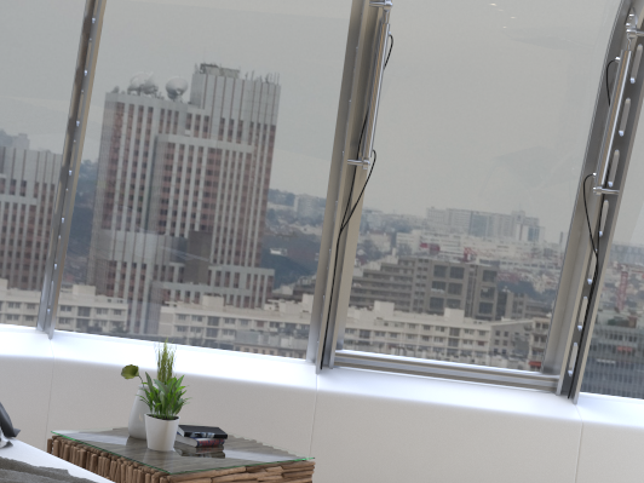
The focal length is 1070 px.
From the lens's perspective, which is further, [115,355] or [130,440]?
[115,355]

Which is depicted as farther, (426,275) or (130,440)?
(426,275)

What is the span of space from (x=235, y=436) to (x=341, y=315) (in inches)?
52.4

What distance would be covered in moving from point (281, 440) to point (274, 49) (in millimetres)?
2256

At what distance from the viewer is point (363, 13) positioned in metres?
5.80

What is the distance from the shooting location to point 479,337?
669cm

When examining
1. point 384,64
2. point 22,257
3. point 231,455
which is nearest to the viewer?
point 231,455

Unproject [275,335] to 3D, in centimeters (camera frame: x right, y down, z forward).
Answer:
(-29, 59, 668)

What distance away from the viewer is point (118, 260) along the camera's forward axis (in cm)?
654

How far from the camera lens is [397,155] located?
6367 millimetres

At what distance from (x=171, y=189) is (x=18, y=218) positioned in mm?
927

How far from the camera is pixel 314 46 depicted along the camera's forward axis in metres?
6.19

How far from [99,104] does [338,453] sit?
8.10 feet

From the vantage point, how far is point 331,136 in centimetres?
633

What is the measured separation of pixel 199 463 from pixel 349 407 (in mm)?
1603

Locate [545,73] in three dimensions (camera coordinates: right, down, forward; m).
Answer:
(1.27, -0.96, 6.24)

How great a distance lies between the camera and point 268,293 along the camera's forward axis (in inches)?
260

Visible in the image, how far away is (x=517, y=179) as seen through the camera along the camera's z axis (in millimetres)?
6412

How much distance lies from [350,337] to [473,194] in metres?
1.16

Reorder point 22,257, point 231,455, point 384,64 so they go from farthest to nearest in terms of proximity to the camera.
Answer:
point 22,257 > point 384,64 > point 231,455

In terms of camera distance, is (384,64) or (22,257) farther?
(22,257)

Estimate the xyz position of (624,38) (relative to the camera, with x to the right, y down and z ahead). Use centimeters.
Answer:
(166, -112, 609)

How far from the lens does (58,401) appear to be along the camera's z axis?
6.15 meters
